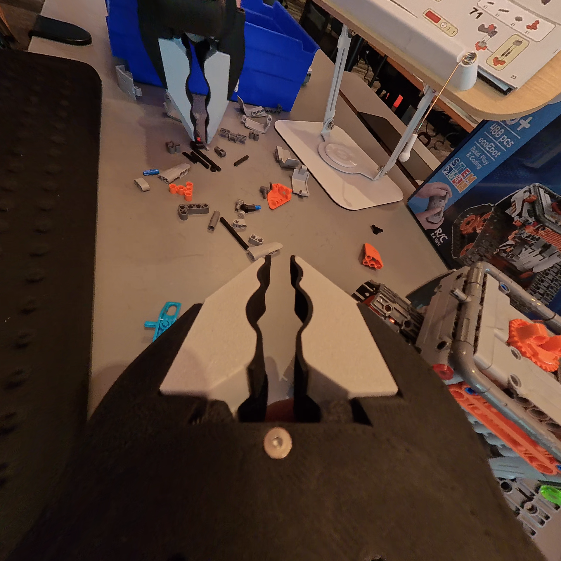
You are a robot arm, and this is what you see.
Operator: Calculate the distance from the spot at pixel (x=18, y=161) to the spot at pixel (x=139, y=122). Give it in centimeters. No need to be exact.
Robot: 15 cm.
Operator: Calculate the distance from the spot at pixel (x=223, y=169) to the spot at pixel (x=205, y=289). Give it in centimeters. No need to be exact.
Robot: 18 cm.
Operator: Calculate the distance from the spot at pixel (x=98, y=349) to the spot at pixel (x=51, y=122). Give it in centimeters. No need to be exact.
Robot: 23 cm.
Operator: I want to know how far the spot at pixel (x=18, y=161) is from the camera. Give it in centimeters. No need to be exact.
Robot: 20 cm.
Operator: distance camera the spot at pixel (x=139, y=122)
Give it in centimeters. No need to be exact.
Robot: 30 cm.
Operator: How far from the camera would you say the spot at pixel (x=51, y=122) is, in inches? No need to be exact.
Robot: 9 in.
